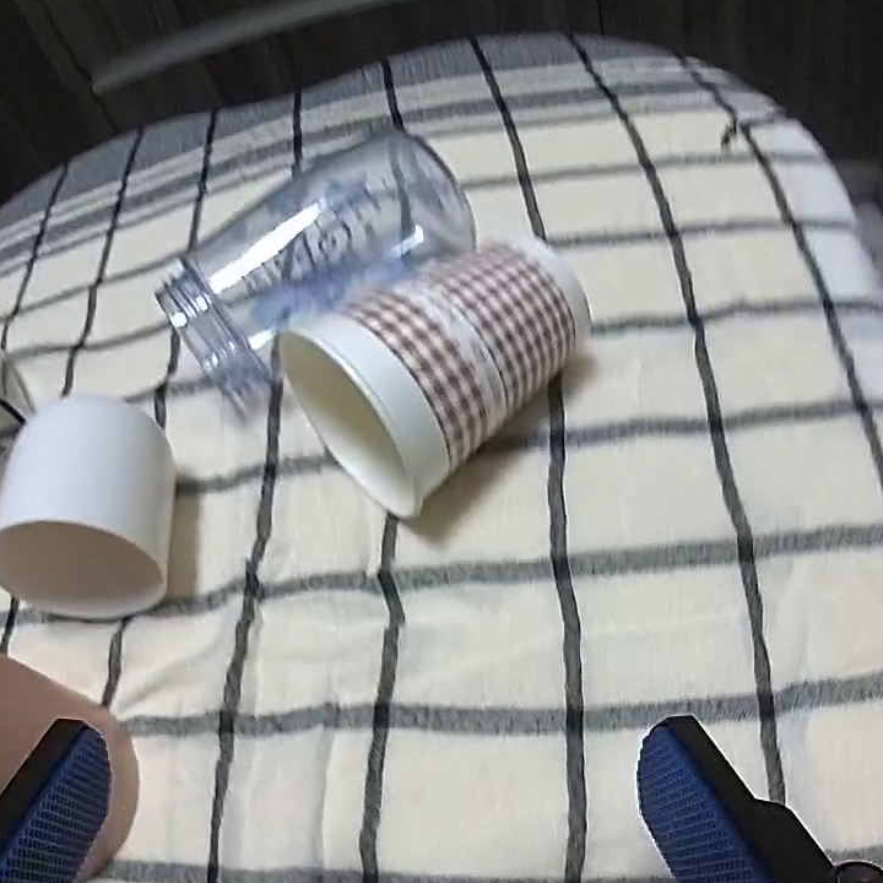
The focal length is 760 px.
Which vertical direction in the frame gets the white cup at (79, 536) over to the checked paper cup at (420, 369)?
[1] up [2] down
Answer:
1
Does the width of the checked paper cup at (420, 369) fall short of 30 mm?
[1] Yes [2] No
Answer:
2
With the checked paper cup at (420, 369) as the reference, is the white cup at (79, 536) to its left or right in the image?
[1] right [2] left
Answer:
2
